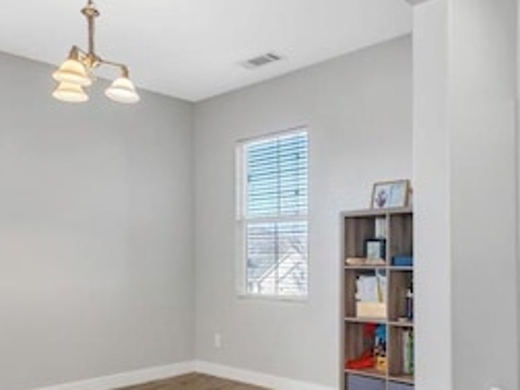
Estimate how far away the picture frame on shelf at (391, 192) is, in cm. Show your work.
Opposite edges: (370, 194), (412, 194)
Actual span ≈ 29.9 cm
Span in the image = 412 − 370 = 42 px
Focal length ≈ 560 px
Distance from the camera = focal length × actual span / span in the image = 560 × 29.9 / 42 = 398.7 cm
